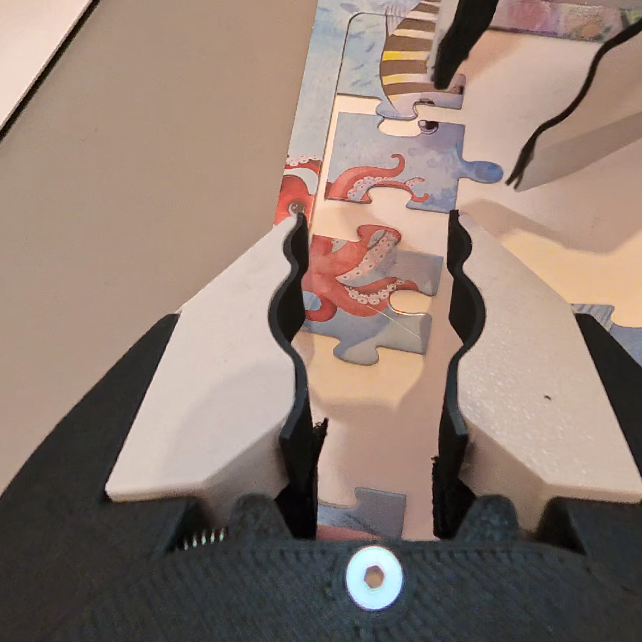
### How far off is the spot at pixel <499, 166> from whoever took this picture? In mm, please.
Depth: 151 mm.

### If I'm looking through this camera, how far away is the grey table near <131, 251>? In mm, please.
Approximately 173 mm.

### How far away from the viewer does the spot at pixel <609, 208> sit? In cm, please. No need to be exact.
I'd say 14 cm.

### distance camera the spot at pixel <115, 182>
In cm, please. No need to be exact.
The camera is 17 cm from the spot at pixel <115, 182>.

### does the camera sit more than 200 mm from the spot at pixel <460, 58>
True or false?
False.

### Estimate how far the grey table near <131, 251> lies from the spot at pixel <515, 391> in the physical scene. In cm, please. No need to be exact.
Just about 15 cm.

